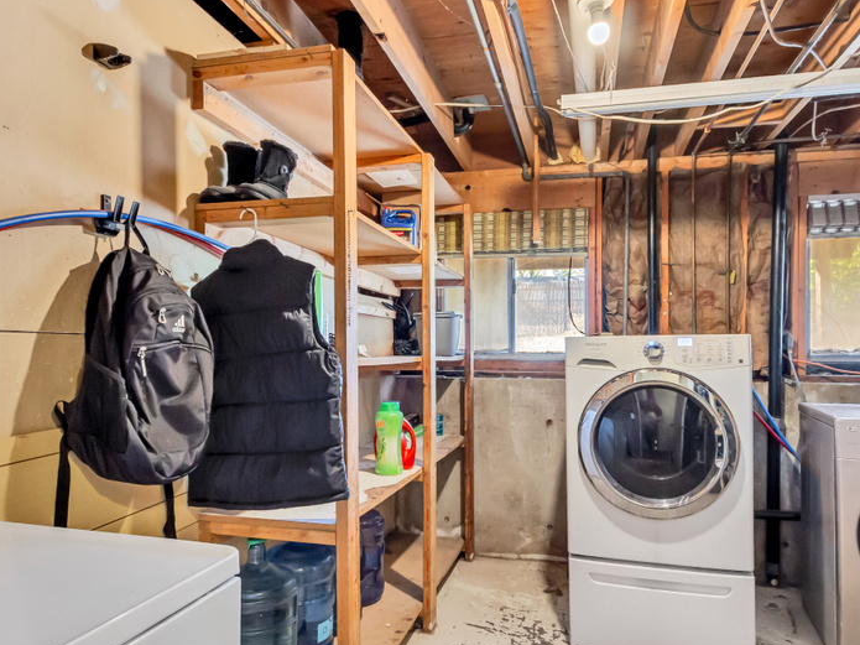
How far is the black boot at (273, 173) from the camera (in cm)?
154.0
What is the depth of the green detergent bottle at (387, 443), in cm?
189.1
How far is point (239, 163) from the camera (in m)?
1.529
